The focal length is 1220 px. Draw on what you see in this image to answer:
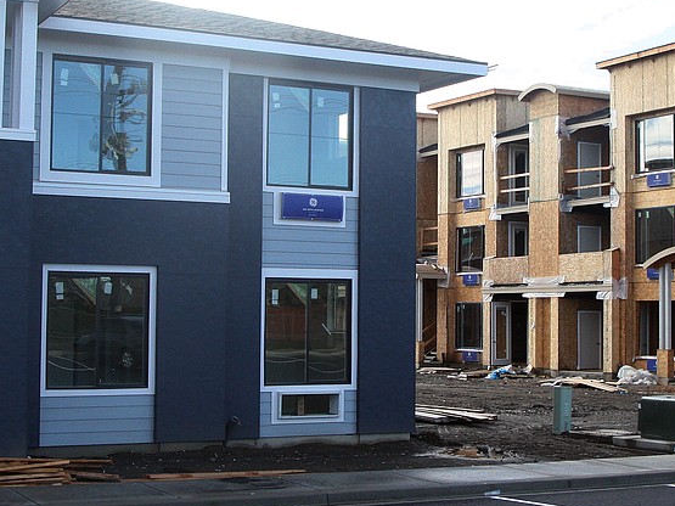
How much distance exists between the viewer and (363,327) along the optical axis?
2078 centimetres

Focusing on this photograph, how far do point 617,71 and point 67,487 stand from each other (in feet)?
103

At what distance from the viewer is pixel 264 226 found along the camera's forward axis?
2014 cm

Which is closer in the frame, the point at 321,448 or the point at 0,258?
the point at 0,258

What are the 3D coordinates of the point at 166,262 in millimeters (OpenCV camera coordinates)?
(-2638, 133, 19177)

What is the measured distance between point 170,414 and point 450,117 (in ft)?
120

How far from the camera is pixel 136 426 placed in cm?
1906

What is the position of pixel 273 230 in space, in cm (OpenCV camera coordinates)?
(-105, -37, 2019)

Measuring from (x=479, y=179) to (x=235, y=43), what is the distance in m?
34.2

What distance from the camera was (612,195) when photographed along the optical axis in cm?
4324

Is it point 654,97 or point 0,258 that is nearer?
point 0,258

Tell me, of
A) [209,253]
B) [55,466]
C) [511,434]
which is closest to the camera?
[55,466]

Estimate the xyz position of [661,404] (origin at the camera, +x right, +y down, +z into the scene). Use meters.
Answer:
(5.59, 2.62, 20.92)

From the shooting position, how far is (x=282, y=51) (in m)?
19.6

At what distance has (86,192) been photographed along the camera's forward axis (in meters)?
18.7

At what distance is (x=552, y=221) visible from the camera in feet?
153

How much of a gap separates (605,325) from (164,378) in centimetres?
2704

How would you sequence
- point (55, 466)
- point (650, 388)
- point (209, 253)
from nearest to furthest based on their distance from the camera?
point (55, 466), point (209, 253), point (650, 388)

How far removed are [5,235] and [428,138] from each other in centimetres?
4387

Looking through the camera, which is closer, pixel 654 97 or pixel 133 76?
pixel 133 76

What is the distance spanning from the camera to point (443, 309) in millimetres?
54320

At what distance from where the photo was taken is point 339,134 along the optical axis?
2079 cm

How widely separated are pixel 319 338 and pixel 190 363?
235 cm
